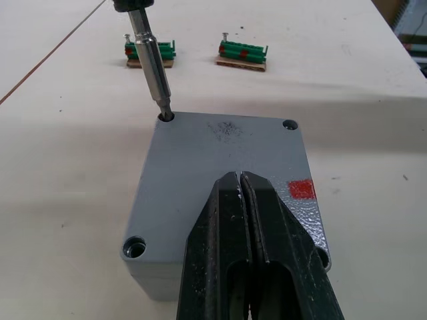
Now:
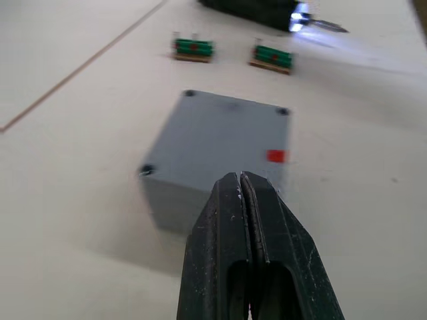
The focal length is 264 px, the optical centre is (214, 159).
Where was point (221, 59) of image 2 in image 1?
[185, 61]
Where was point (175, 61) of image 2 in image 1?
[131, 69]
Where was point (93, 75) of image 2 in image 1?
[28, 100]
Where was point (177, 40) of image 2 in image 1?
[130, 44]
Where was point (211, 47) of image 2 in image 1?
[173, 49]
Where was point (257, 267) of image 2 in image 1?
on the gripper
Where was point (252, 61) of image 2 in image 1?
[220, 60]
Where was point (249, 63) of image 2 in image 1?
[216, 62]
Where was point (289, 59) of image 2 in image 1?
[263, 54]
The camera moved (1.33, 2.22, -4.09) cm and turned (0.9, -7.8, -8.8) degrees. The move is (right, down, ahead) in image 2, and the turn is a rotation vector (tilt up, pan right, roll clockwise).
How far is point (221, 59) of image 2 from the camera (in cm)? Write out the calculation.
In image 1: (185, 61)
Lens distortion: small
With the camera's turn undone = (185, 61) rotated by (-0.9, 7.8, 8.8) degrees = (236, 65)
Shift in x = 236 - 221 = 15 px
Pixels from centre = 236 - 214 = 22 px
Depth = (focal length * move right - pixels from centre * move ahead) / shift = (264 * 1.33 - 22 * (-4.09)) / 15 = (351.12 - (-89.98)) / 15 = 441.1 / 15 = 29.4 cm
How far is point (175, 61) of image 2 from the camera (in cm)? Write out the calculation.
In image 1: (131, 69)
Lens distortion: small
With the camera's turn undone = (131, 69) rotated by (-0.9, 7.8, 8.8) degrees = (183, 68)
Shift in x = 183 - 175 = 8 px, too small to triangulate
Estimated depth ~ 29.5 cm
